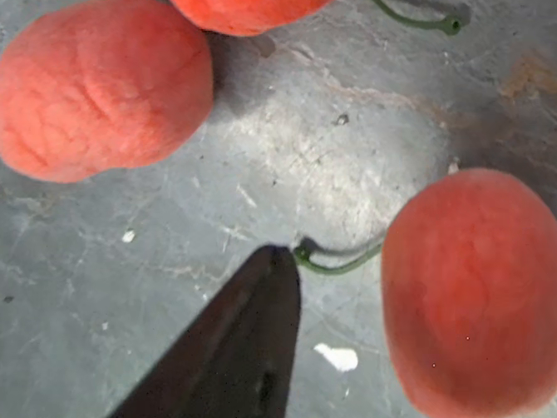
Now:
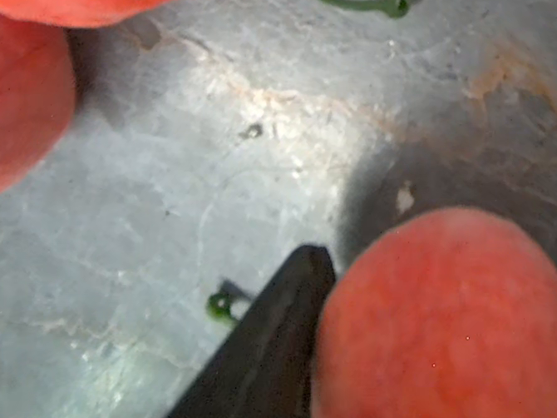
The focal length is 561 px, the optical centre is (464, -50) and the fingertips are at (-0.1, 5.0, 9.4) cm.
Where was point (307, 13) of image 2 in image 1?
[384, 32]
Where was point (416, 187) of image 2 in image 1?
[462, 162]
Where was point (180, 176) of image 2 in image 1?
[285, 154]
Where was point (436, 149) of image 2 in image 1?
[478, 134]
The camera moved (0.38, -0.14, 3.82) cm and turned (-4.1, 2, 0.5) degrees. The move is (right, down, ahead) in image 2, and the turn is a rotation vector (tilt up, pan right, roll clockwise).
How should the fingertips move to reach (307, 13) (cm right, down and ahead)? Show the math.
Same point in image 1: (384, 32)
Lens distortion: small
Without the rotation = (384, 32) rotated by (4.1, -2, -0.5) degrees = (365, -8)
Parallax in x = 365 - 307 = 58 px
Pixels from centre = 365 - 464 = -99 px
Depth = (focal length · move right - pixels from centre · move ahead) / parallax = (561 · 0.38 - (-99) · 3.82) / 58 = (213.18 - (-378.18)) / 58 = 591.36 / 58 = 10.2 cm
Right of the camera = (x - centre x) · depth / focal length = (307 - 464) · 10.2 / 561 = -2.9 cm
Down from the camera = (y - centre y) · depth / focal length = (13 - (-50)) · 10.2 / 561 = 1.1 cm
From the fingertips = (right, down, depth) - fingertips = (-2.9, 1.1, 10.2) - (-0.1, 5.0, 9.4) = (-2.8, -3.9, 0.8) cm
If I closed now, would that point be between the fingertips? no
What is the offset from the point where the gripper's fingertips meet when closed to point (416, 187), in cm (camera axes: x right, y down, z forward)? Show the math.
Same point in image 1: (462, 162)
Lens distortion: small
Without the rotation = (462, 162) rotated by (4.1, -2, -0.5) degrees = (444, 117)
Parallax in y = 117 - 187 = -70 px
Pixels from centre = 117 - (-50) = 167 px
Depth = (focal length · move down - pixels from centre · move ahead) / parallax = (561 · (-0.14) - 167 · 3.82) / (-70) = (-78.54 - 637.94) / (-70) = -716.48 / (-70) = 10.2 cm
Right of the camera ≈ -0.9 cm
Down from the camera ≈ 4.0 cm
From the fingertips = (right, down, depth) - fingertips = (-0.9, 4.0, 10.2) - (-0.1, 5.0, 9.4) = (-0.8, -1.0, 0.8) cm
If I closed now, would that point be between the fingertips? maybe
